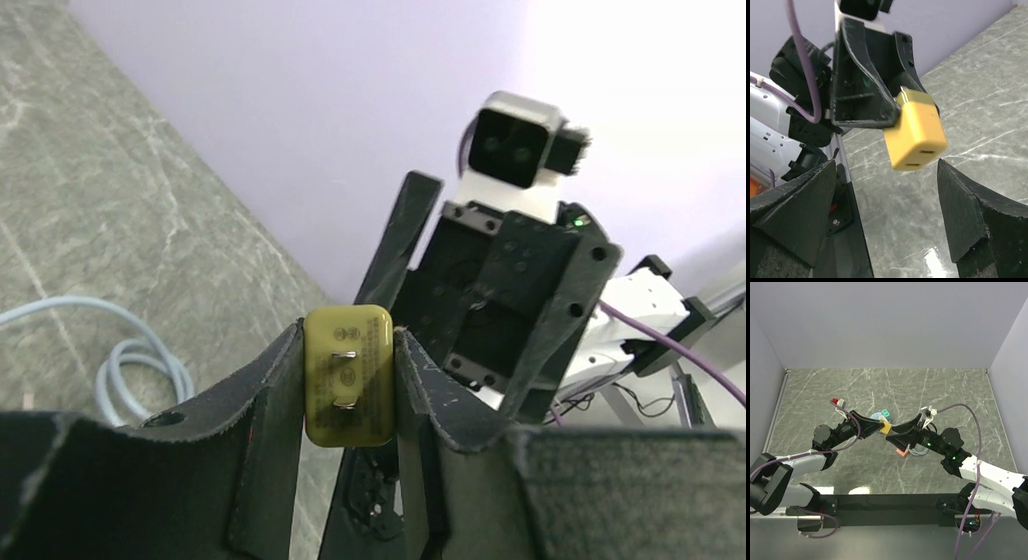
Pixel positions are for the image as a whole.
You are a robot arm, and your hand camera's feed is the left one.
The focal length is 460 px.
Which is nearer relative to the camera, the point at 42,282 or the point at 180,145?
the point at 42,282

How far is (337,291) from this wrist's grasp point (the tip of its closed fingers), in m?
0.655

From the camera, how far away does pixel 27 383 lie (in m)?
0.303

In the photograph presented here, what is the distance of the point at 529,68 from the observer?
2.128 feet

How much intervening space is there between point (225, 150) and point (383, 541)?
604 mm

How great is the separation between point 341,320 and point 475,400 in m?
0.054

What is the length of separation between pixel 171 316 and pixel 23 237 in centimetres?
13.8

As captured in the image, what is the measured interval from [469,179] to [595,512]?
25.3 centimetres

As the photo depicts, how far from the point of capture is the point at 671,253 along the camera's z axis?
72.7cm

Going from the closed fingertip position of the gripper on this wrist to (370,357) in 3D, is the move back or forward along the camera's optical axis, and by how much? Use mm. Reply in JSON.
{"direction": "back", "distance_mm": 19}

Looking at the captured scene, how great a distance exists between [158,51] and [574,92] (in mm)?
630

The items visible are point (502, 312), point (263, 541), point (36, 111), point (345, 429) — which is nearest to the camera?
point (263, 541)

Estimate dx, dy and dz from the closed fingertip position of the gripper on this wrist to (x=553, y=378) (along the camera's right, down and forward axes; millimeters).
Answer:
(97, 30, 77)

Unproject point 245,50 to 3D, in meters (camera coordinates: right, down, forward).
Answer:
(-0.190, -0.350, 0.683)

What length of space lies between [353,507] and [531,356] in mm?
359

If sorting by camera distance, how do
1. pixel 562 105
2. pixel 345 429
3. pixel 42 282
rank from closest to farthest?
pixel 345 429
pixel 42 282
pixel 562 105

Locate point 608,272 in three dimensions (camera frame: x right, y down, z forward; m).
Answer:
(0.113, -0.005, 0.217)

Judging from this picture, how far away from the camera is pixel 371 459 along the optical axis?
0.539 meters

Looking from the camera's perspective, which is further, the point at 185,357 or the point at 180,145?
the point at 180,145

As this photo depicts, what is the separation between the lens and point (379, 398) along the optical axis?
12.7cm

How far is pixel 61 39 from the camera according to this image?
1.990 feet

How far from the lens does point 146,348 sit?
1.294 feet

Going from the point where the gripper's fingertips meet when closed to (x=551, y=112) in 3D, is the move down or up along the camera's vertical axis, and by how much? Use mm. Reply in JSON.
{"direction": "up", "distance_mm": 107}

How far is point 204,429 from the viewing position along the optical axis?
0.228 ft

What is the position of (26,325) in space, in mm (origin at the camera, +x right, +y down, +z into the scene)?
(-249, 31, 326)

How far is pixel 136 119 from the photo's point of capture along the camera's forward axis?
63.3cm

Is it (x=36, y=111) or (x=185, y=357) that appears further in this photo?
(x=36, y=111)
